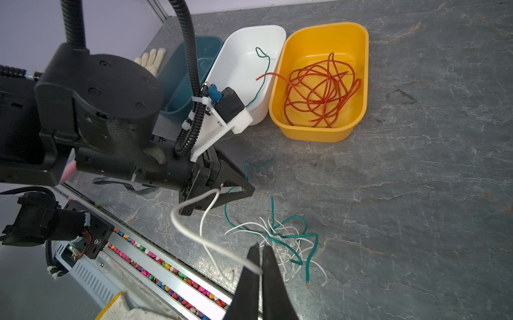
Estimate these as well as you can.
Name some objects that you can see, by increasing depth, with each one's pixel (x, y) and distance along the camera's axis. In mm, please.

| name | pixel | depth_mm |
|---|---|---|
| red cable | [325, 100] | 368 |
| yellow plastic bin | [349, 42] | 386 |
| white plastic bin | [237, 65] | 504 |
| teal plastic bin | [173, 78] | 531 |
| white glove | [152, 61] | 649 |

